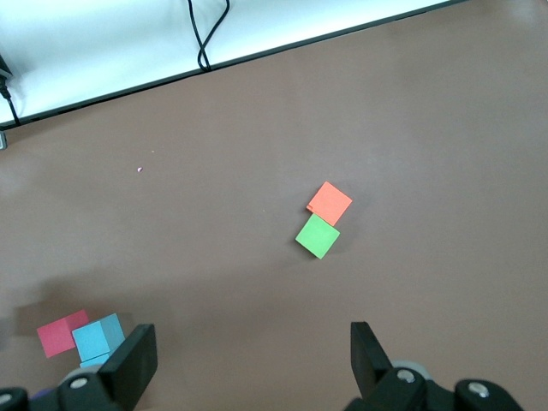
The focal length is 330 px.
gripper opening for the orange block @ x=330, y=203 ... 5.8 centimeters
the orange block @ x=330, y=203 observed depth ... 59.4 centimeters
distance from the light blue cube @ x=98, y=338 to the orange block @ x=330, y=203 ... 50.2 centimeters
